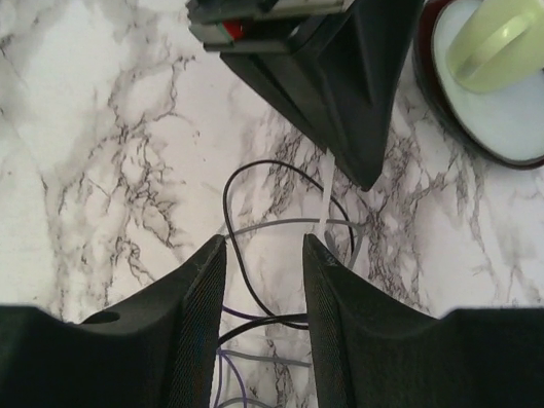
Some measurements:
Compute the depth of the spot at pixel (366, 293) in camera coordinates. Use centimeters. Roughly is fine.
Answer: 9 cm.
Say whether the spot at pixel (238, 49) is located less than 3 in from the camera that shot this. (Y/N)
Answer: N.
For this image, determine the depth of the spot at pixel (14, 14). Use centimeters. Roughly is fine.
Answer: 26 cm.
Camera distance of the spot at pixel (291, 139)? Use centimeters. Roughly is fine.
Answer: 32 cm.
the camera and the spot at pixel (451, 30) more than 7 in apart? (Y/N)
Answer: Y.
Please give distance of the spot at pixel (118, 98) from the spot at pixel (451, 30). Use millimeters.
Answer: 335 mm.
